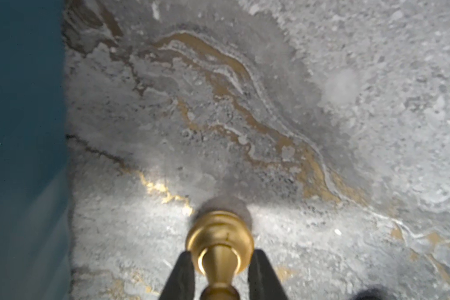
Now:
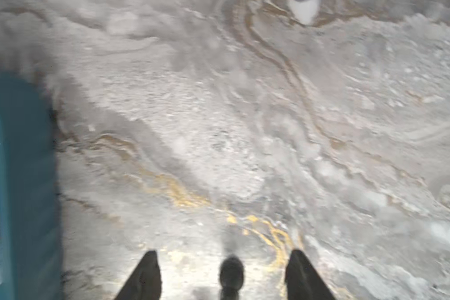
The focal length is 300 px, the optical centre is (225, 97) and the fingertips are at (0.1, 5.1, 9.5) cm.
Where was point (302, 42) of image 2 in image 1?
out of view
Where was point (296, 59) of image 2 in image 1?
out of view
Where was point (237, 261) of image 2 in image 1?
[381, 294]
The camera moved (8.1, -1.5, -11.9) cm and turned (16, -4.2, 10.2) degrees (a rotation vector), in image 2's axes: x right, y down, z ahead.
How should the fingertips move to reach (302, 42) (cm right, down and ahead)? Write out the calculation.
Same point in image 1: out of view, so can't triangulate
Depth ≈ 21.3 cm
Right of the camera ≈ 5.5 cm
Down from the camera ≈ -3.7 cm
From the fingertips = (right, down, depth) - fingertips = (5.5, -3.7, 21.3) - (0.1, 5.1, 9.5) = (5.4, -8.8, 11.8) cm
Between the fingers? no
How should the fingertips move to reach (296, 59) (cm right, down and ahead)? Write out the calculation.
Same point in image 1: out of view, so can't triangulate
Depth ≈ 21.3 cm
Right of the camera ≈ 5.0 cm
Down from the camera ≈ -2.5 cm
From the fingertips = (right, down, depth) - fingertips = (5.0, -2.5, 21.3) - (0.1, 5.1, 9.5) = (4.9, -7.6, 11.8) cm
Between the fingers? no
